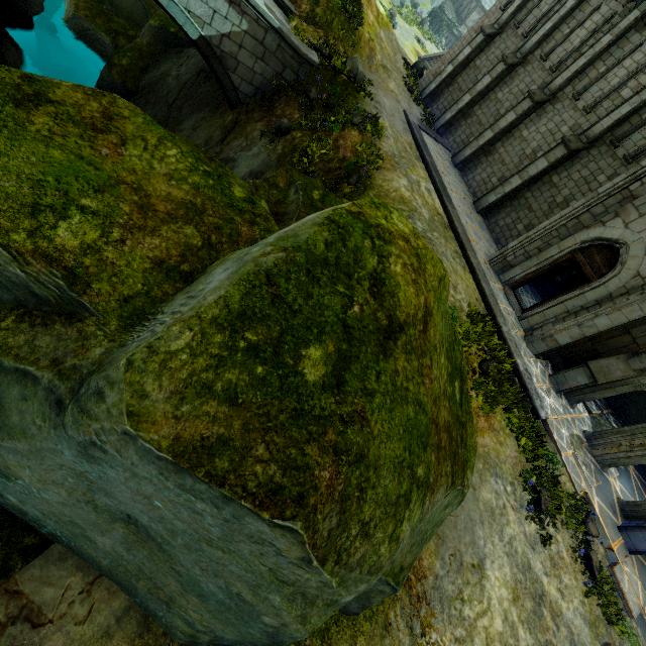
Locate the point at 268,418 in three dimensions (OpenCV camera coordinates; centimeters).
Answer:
(-36, 64, 217)

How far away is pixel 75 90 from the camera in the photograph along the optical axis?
365cm

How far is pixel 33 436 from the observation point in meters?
2.49

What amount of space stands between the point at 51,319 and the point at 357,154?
1240cm

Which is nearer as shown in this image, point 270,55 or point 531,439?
point 531,439

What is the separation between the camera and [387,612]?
4.98m

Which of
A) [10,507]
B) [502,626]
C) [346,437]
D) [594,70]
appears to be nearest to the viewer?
[346,437]

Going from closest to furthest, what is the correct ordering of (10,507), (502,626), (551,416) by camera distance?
(10,507) < (502,626) < (551,416)

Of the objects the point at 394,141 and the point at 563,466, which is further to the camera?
the point at 394,141

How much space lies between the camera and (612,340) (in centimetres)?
1142

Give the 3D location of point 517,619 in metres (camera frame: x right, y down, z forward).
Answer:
(3.90, 5.95, 6.48)

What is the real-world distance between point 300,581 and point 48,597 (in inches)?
108

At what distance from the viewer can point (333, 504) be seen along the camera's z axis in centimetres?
215

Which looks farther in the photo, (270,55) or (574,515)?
(270,55)

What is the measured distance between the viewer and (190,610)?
3.11 m

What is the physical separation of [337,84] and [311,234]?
13899 millimetres

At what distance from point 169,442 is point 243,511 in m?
0.64

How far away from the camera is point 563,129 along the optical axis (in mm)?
14727

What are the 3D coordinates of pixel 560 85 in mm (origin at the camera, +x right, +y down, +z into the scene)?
(10924, -10924, 14844)

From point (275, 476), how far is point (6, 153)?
3.66m

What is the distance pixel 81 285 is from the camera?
110 inches

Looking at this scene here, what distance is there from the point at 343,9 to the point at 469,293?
14.3 meters

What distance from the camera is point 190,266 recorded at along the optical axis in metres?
3.43
